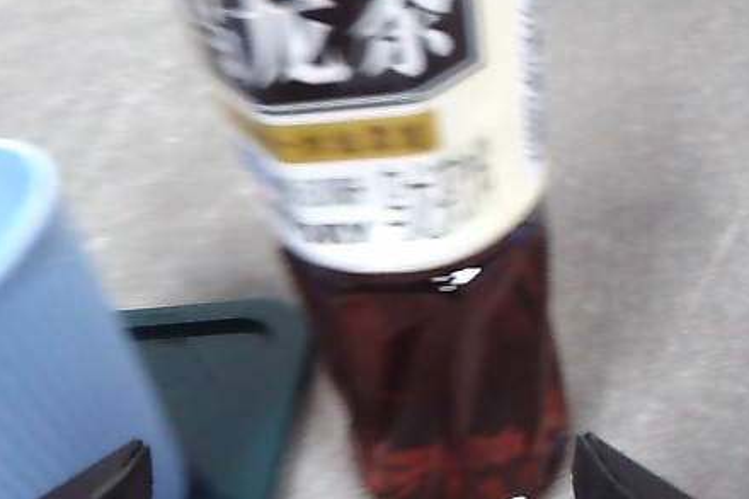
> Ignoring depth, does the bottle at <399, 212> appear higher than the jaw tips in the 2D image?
Yes.
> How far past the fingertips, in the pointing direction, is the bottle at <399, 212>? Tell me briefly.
Approx. 27 millimetres.
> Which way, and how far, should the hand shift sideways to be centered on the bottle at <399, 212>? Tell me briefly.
6 millimetres to the right or so.
